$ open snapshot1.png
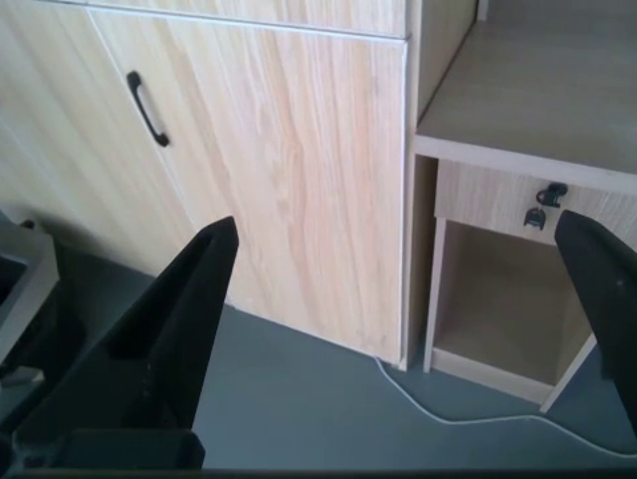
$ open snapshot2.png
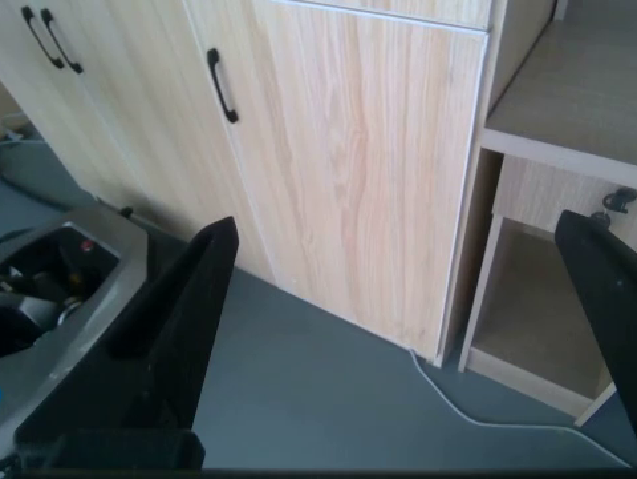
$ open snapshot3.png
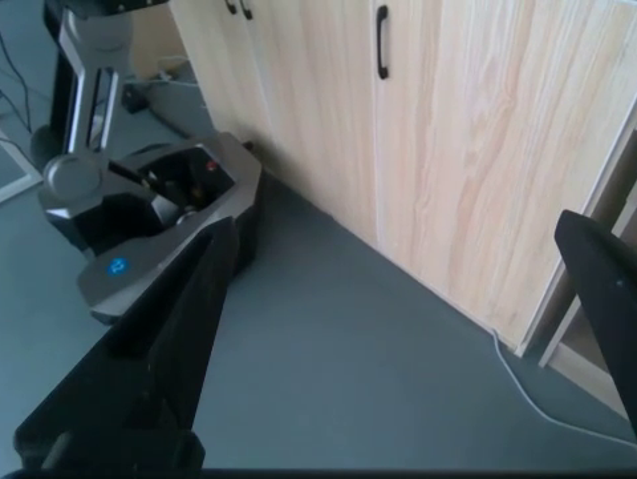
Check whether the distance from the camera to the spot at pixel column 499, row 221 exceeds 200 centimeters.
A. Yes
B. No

B.

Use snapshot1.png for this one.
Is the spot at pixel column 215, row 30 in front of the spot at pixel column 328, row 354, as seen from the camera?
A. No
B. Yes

B.

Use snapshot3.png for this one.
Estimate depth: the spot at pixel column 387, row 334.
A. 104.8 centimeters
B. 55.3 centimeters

A.

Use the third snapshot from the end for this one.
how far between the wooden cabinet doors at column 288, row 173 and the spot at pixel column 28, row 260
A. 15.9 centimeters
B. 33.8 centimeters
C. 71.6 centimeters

C.

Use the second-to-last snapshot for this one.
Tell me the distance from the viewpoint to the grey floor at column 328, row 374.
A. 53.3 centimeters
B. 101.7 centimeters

B.

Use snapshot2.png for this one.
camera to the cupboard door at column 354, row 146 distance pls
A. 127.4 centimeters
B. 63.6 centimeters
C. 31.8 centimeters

B.

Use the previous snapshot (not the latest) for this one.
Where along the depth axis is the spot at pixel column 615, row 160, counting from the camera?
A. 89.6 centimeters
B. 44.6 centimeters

B.

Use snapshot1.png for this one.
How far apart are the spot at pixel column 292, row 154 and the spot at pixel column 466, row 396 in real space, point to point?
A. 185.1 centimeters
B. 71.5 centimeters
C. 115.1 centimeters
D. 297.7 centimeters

B.

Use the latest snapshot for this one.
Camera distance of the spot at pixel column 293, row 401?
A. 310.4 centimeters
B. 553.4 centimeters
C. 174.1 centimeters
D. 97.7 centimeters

D.

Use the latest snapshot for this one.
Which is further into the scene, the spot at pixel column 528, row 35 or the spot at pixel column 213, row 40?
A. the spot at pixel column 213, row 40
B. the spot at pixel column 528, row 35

A.

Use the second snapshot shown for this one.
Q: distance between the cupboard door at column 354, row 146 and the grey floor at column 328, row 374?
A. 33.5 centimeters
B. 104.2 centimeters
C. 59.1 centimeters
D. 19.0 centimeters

C.

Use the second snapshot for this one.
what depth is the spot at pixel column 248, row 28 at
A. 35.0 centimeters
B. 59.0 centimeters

B.

